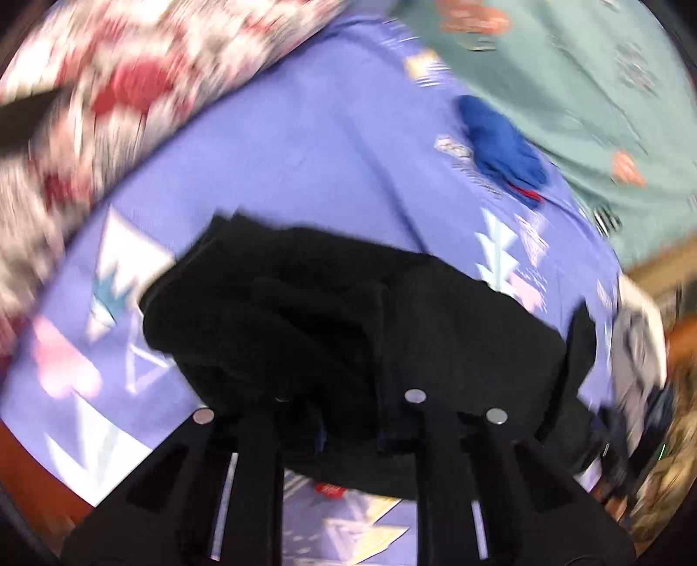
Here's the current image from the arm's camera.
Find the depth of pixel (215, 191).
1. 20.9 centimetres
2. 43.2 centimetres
1

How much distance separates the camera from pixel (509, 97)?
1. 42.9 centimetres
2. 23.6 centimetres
1

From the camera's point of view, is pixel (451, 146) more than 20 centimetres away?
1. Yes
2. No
1

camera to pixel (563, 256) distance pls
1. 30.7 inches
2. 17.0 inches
2

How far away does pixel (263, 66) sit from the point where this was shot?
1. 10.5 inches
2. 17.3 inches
1

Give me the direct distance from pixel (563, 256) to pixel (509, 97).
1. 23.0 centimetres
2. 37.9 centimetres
2

